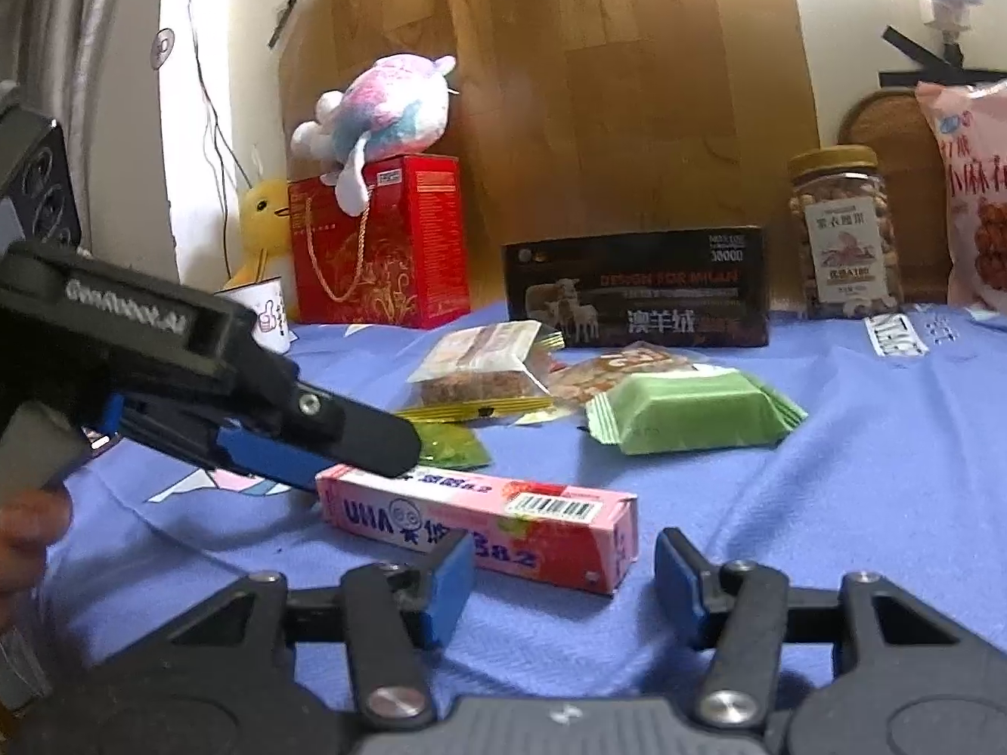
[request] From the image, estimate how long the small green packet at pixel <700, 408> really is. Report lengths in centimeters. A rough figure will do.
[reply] 9 centimeters.
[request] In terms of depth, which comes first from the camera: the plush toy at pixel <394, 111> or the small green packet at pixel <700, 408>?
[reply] The small green packet.
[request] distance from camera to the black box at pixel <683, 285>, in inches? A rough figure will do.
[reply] 15 inches.
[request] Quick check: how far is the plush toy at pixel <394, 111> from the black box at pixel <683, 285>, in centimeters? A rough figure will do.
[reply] 38 centimeters.
